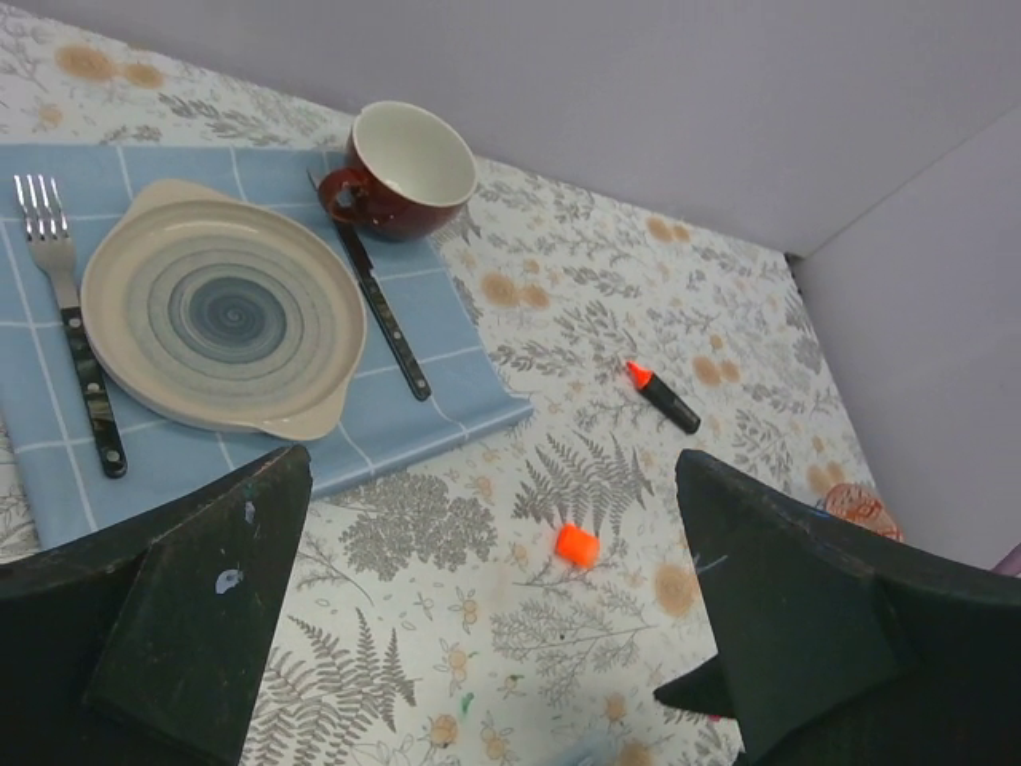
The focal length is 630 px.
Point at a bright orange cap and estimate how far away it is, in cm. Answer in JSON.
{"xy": [579, 546], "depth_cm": 49.6}
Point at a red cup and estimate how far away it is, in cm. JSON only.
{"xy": [391, 139], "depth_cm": 52.7}
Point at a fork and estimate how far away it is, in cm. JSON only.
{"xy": [51, 246], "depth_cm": 40.7}
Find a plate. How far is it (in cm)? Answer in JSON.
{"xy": [225, 315], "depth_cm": 44.3}
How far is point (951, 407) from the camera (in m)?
0.74
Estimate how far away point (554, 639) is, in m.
0.46
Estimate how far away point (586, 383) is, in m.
0.60
